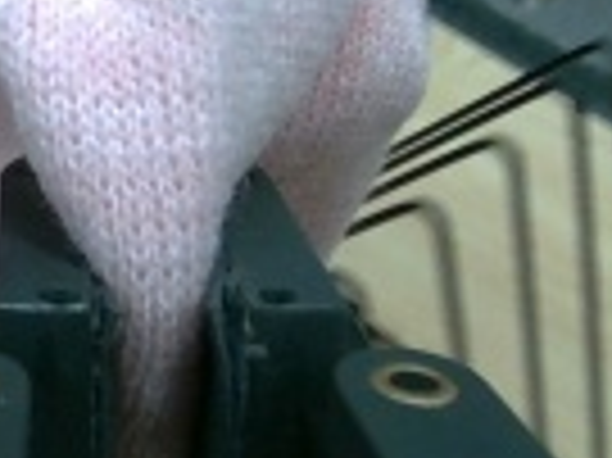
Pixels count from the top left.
farther of the spot at pixel (201, 355) and the spot at pixel (587, 324):
The spot at pixel (587, 324).
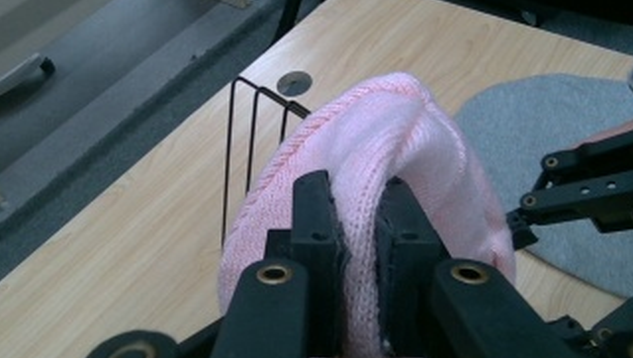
farther of the spot at pixel (574, 18) and the spot at pixel (386, 277):
The spot at pixel (574, 18).
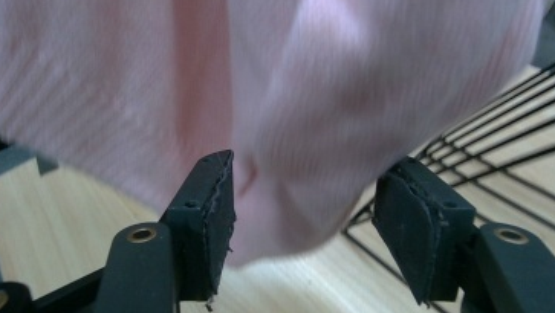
farther of the spot at pixel (194, 293) and the spot at pixel (286, 179):
The spot at pixel (286, 179).
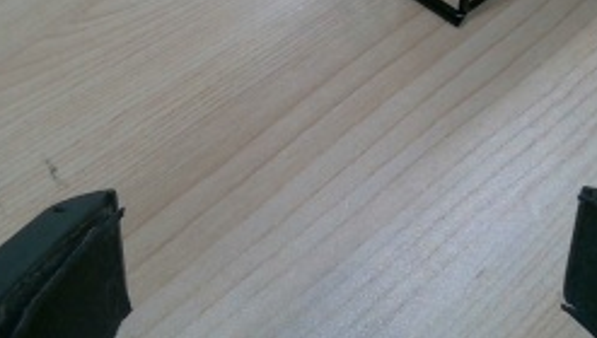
farther of the spot at pixel (363, 27) and the spot at pixel (189, 206):
The spot at pixel (363, 27).
